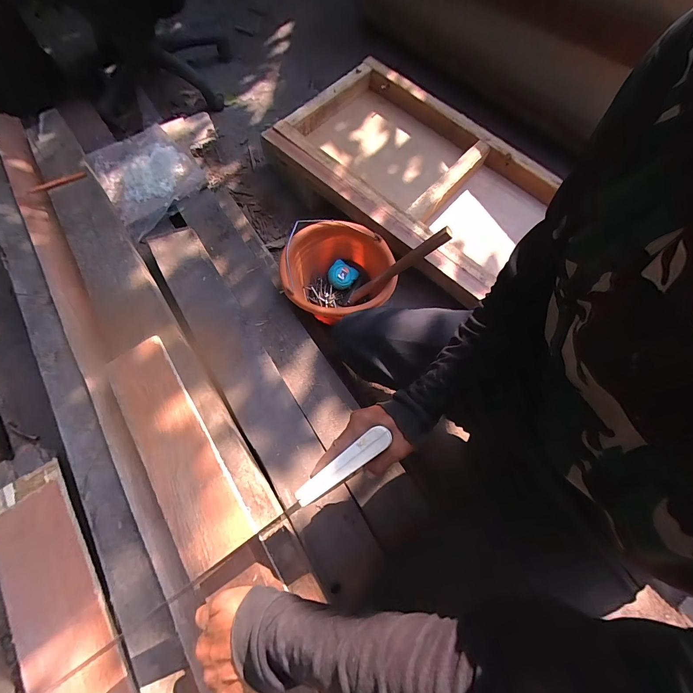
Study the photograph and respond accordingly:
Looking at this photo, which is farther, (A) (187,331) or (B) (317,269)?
(B) (317,269)

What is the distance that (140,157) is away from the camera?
91.2cm

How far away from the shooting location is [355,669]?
0.255 meters

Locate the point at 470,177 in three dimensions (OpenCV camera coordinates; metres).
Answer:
(0.327, -0.446, 0.871)

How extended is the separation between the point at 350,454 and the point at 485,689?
0.697 ft

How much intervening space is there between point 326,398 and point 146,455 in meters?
0.314

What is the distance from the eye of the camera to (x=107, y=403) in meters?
0.587

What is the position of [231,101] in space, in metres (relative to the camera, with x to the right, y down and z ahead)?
(-0.423, -0.904, 1.220)

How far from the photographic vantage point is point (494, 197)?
885 mm

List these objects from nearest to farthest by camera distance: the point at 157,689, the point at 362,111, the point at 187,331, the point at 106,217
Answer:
the point at 157,689
the point at 187,331
the point at 106,217
the point at 362,111

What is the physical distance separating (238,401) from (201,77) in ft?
4.198

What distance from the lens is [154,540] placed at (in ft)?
1.593

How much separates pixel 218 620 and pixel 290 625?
94mm

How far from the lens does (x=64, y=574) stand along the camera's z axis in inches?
19.12

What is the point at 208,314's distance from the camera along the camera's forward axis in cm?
66.1

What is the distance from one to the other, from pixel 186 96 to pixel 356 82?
0.677 m

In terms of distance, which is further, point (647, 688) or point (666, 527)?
point (666, 527)

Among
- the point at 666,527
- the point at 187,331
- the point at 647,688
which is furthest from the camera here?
the point at 187,331

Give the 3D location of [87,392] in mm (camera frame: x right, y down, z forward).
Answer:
(-474, 85, 602)

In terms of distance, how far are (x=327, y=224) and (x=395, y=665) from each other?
2.442 ft

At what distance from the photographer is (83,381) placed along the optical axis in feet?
2.006

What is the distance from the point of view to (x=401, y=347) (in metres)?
0.581

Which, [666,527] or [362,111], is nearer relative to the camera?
[666,527]
